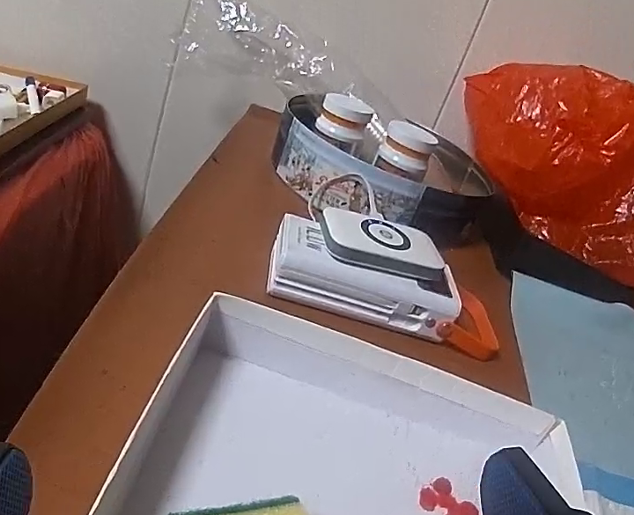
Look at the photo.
the point at [479, 3] vs the point at [379, 376] nearer:
the point at [379, 376]
the point at [126, 304] vs the point at [155, 16] nearer:
the point at [126, 304]
the point at [340, 375] vs the point at [73, 174] nearer:
the point at [340, 375]
Euclidean the point at [379, 376]–the point at [126, 304]:
6.6 inches
the point at [43, 210] z distance from camera:
23.8 inches
